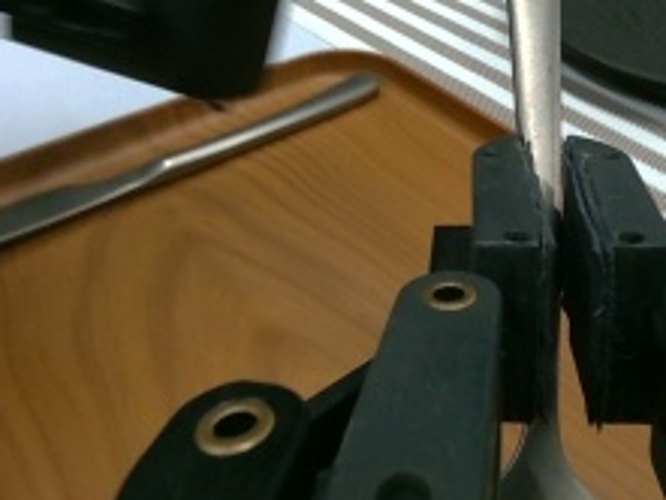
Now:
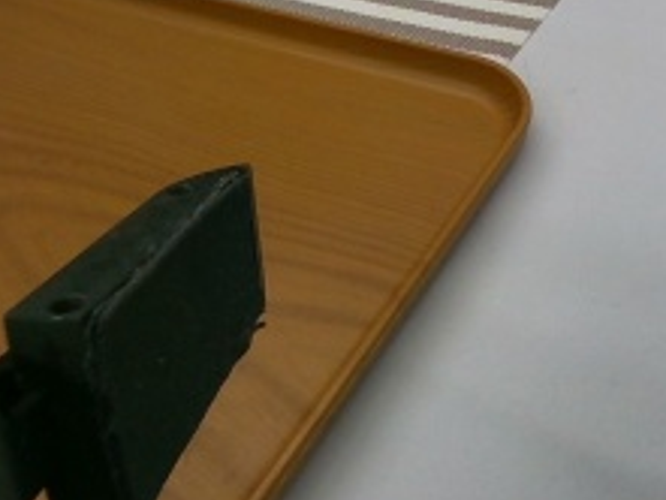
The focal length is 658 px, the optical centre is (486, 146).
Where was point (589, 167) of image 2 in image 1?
out of view
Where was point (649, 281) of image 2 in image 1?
out of view
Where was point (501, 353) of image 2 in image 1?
out of view
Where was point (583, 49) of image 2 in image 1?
out of view
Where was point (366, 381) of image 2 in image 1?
out of view
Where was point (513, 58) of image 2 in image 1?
out of view
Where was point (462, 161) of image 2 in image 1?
out of view
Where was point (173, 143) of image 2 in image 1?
out of view
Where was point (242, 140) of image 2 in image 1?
out of view
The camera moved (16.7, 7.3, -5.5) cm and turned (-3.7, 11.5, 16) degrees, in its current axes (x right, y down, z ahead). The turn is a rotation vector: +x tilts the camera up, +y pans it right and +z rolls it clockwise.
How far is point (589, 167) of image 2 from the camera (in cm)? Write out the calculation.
Match in image 1: out of view, so can't triangulate
Depth by eye ≈ 21.0 cm
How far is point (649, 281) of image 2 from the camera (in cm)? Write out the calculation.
Match in image 1: out of view, so can't triangulate
Depth by eye ≈ 17.4 cm
